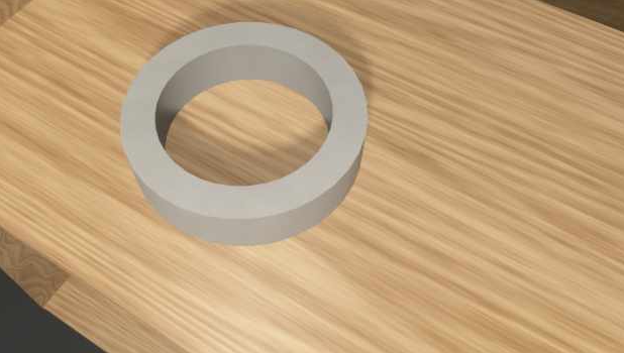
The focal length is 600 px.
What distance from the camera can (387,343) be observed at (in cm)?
23.0

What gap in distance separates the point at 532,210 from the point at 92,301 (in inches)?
14.01

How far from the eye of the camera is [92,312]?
0.47 meters

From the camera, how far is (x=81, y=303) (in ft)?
1.56

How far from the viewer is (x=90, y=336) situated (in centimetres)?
46.3

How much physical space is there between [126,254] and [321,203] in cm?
8.3

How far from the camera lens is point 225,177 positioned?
0.877ft

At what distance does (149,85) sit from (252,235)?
0.08 meters

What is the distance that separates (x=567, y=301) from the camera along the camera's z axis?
0.792 feet

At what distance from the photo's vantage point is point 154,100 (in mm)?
259

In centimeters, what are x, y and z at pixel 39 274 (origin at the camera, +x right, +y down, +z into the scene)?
(-20.7, 7.5, 44.9)

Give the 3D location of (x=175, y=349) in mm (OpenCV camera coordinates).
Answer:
(-105, 133, 460)

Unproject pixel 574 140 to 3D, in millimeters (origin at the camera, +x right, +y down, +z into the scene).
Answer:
(119, -16, 282)

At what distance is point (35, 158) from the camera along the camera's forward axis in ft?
0.89

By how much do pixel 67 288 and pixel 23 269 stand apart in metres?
0.06

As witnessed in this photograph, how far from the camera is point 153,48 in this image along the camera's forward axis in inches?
12.08
